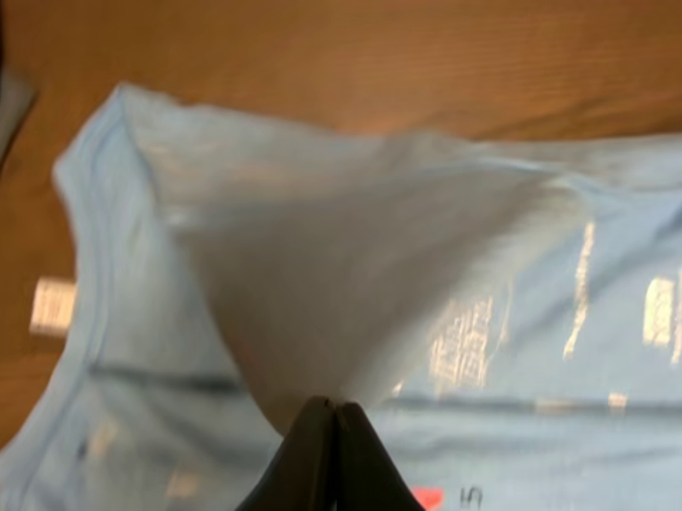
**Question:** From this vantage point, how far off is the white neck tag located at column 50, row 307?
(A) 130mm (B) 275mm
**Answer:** B

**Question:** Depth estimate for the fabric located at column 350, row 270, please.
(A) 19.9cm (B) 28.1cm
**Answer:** B

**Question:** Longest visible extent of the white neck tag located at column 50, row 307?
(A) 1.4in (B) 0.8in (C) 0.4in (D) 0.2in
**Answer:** A

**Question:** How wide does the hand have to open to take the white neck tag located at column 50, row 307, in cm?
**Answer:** 2.4cm

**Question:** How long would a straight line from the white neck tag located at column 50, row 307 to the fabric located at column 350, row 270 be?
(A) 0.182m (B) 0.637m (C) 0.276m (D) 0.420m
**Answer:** A

